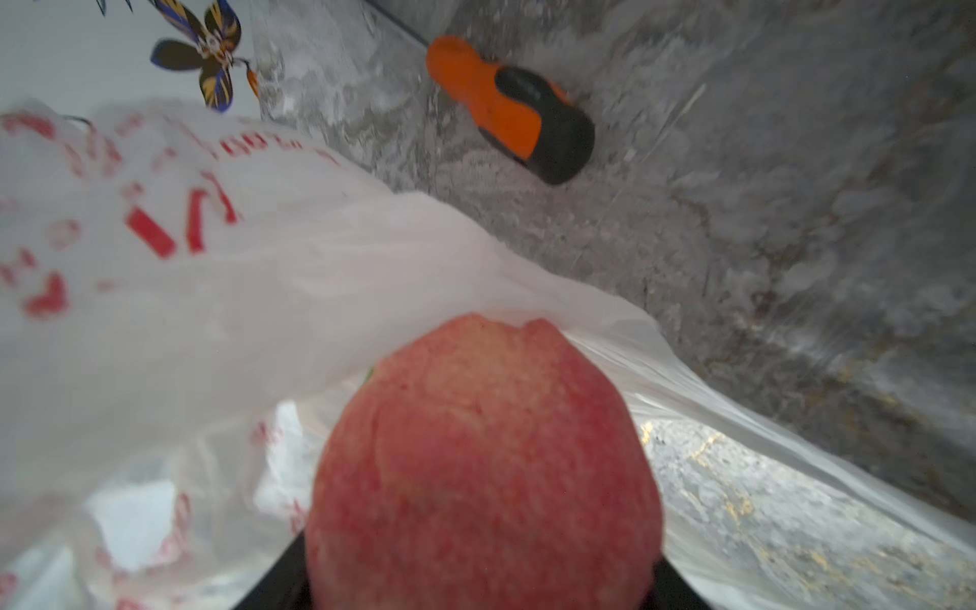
1. How far does the orange-and-black tool handle sit to either side of the jaws? Report lengths in centimeters.
1.3 centimeters to the right
2. In the picture from the camera on the wrist, what's the up/down difference between the orange-and-black tool handle and the gripper's direction line?
[1] 8.9 centimeters up
[2] 8.9 centimeters down
[1]
3. In the approach direction, what's the distance between the fingertips and the orange-and-black tool handle?
[1] 15.1 centimeters
[2] 9.8 centimeters
[2]
